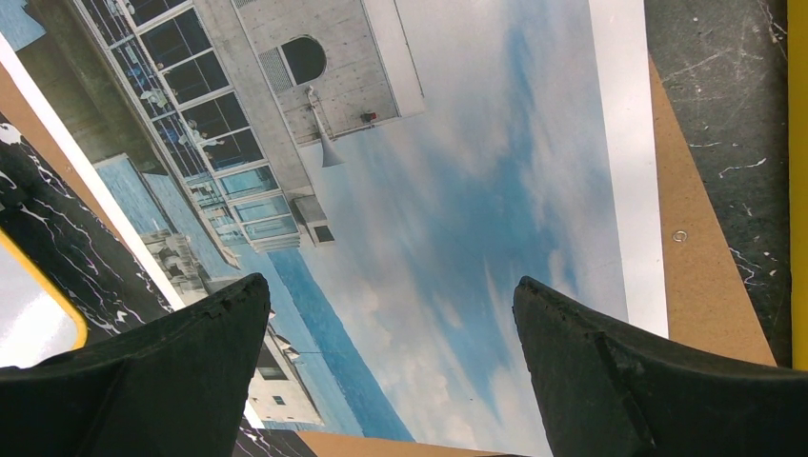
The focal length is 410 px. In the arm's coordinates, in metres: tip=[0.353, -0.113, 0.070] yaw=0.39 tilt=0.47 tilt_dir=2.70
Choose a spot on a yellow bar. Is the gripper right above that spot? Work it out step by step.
Yellow bar: pixel (24, 257)
Going straight down, the gripper lands at: (424, 222)
Offset right in the picture ~ -0.292 m
Offset up in the picture ~ -0.074 m
Picture right, in the arm's axes = (cos(yaw), sin(yaw)) = (cos(0.39), sin(0.39)) = (0.925, 0.380)
Picture up, in the arm's axes = (-sin(yaw), cos(yaw)) = (-0.380, 0.925)
Move = offset right * picture right + offset up * picture up = -0.292 * (0.925, 0.380) + (-0.074) * (-0.380, 0.925) = (-0.242, -0.179) m
Goal = tip + move = (0.353, -0.113) + (-0.242, -0.179) = (0.111, -0.292) m
Length of the move = sqrt((-0.242)**2 + (-0.179)**2) = 0.301 m
Lined up (within 0.02 m)? 0.301 >= 0.02, so no
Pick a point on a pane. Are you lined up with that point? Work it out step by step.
Pane: pixel (281, 226)
Going straight down, the gripper lands at: (424, 222)
Offset right in the picture ~ -0.078 m
Offset up in the picture ~ -0.017 m
Picture right, in the arm's axes = (cos(yaw), sin(yaw)) = (cos(0.39), sin(0.39)) = (0.925, 0.380)
Picture up, in the arm's axes = (-sin(yaw), cos(yaw)) = (-0.380, 0.925)
Move = offset right * picture right + offset up * picture up = -0.078 * (0.925, 0.380) + (-0.017) * (-0.380, 0.925) = (-0.066, -0.045) m
Goal = tip + move = (0.353, -0.113) + (-0.066, -0.045) = (0.287, -0.158) m
Length of the move = sqrt((-0.066)**2 + (-0.045)**2) = 0.080 m
Lined up (within 0.02 m)? 0.080 >= 0.02, so no
